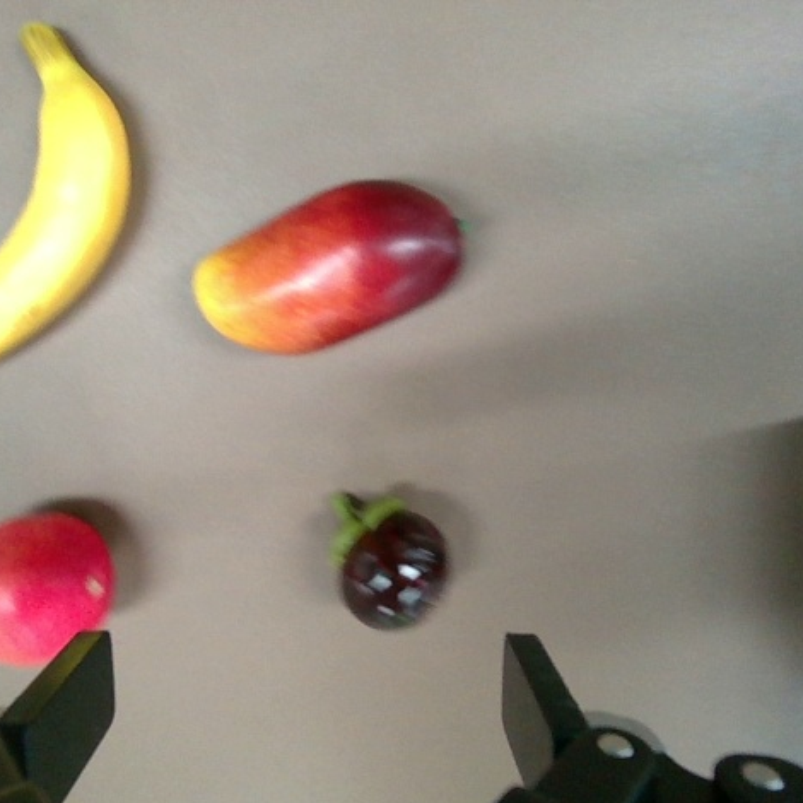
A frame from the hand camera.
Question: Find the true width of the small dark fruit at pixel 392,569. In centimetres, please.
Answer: 5.6 centimetres

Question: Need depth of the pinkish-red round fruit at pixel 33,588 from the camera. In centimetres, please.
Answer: 31.6 centimetres

